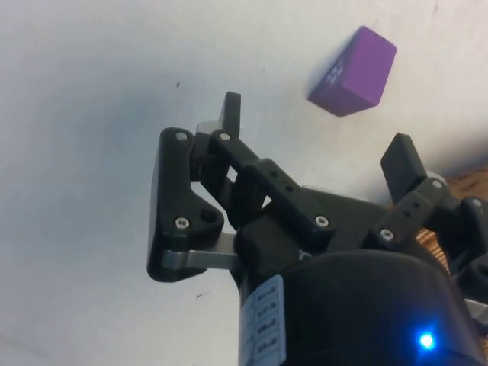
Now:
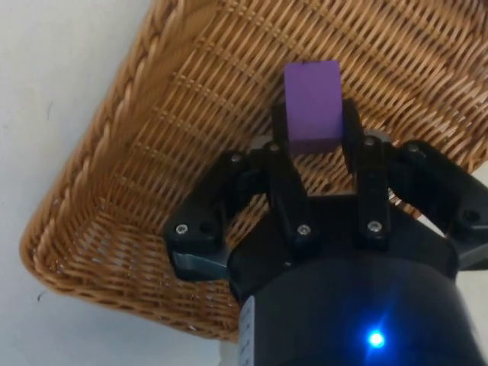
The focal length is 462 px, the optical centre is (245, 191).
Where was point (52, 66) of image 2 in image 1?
[356, 161]
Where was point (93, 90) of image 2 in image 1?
[368, 183]
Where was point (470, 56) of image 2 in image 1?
out of view
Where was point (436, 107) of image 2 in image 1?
out of view
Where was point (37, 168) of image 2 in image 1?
hidden
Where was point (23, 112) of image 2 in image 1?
[308, 179]
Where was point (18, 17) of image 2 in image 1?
[361, 126]
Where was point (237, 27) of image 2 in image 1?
out of view
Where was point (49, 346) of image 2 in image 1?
[174, 331]
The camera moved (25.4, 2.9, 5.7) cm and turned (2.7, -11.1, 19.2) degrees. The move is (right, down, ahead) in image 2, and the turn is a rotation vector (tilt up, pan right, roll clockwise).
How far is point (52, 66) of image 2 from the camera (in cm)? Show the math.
Match in image 1: (356, 161)
Lens distortion: small
Without the rotation = (356, 161) rotated by (-2.7, 11.1, -19.2) degrees = (440, 129)
Parallax in x = 440 - 52 = 388 px
Pixels from centre = 440 - 245 = 195 px
Depth = (focal length * move right - pixels from centre * move ahead) / parallax = (462 * 25.4 - 195 * 5.7) / 388 = (11734.8 - 1111.5) / 388 = 10623.3 / 388 = 27.4 cm
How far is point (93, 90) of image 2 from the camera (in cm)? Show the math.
Match in image 1: (368, 183)
Lens distortion: small
Without the rotation = (368, 183) rotated by (-2.7, 11.1, -19.2) degrees = (462, 146)
Parallax in x = 462 - 93 = 369 px
Pixels from centre = 462 - 245 = 217 px
Depth = (focal length * move right - pixels from centre * move ahead) / parallax = (462 * 25.4 - 217 * 5.7) / 369 = (11734.8 - 1236.9) / 369 = 10497.9 / 369 = 28.4 cm
